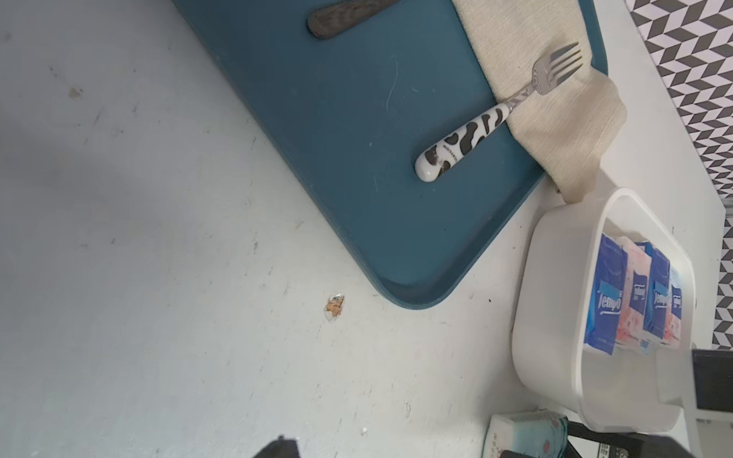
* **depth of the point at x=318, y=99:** 18.8 cm
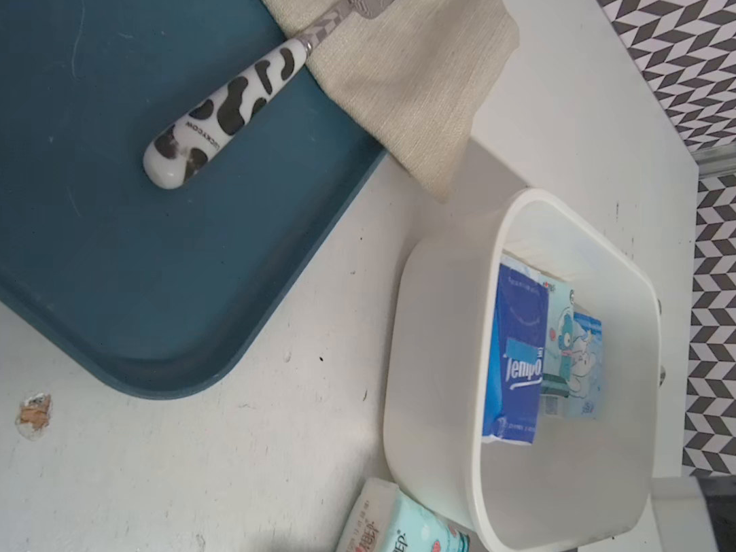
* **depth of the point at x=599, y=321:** 38.1 cm
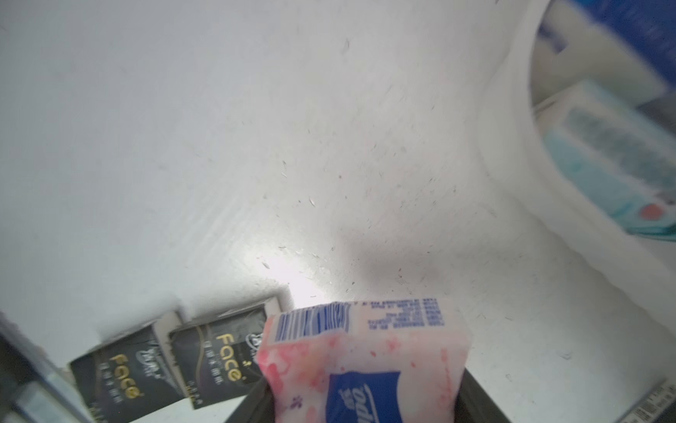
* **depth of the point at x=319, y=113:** 15.2 cm
